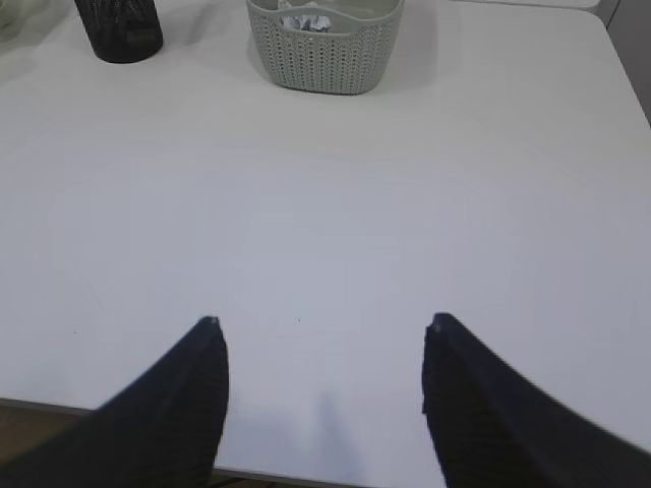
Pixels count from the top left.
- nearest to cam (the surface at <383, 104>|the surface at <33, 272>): surface at <33, 272>
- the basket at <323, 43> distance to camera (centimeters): 47.6
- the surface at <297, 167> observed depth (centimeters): 46.6
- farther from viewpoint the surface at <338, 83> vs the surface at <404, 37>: surface at <404, 37>
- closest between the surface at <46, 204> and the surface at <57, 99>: surface at <46, 204>
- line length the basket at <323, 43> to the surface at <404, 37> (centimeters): 17.1
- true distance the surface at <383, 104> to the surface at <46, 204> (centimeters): 33.4
